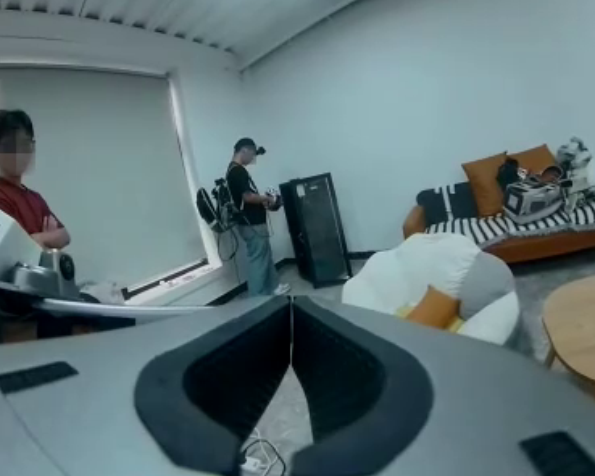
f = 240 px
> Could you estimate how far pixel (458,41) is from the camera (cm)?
146.1 cm
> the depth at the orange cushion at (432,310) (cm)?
107.0 cm
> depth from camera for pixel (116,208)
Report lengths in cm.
188.9 cm
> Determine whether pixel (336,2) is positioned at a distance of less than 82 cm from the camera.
no
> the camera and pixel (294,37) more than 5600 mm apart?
no
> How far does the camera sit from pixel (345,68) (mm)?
2120 mm
